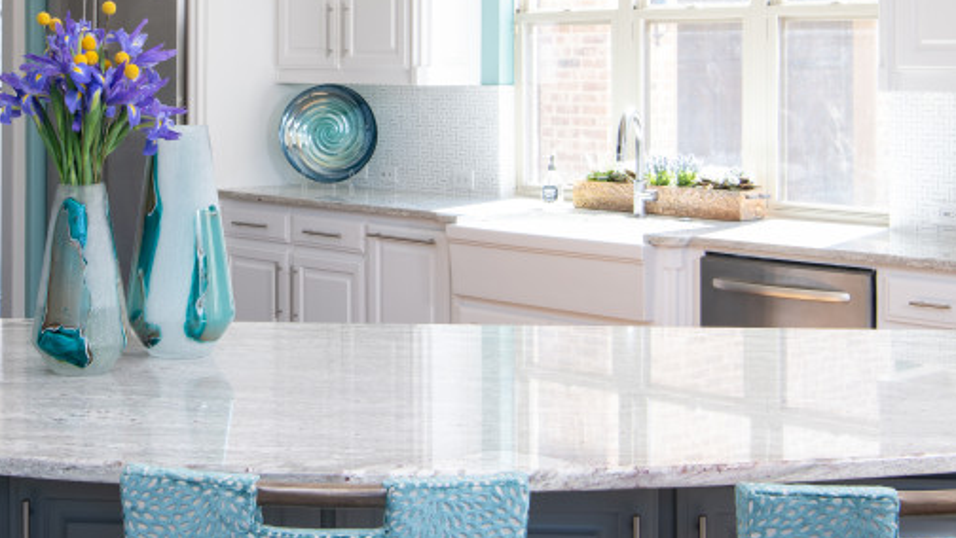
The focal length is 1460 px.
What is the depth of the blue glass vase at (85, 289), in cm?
238.7
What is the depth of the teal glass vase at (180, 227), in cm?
245.5
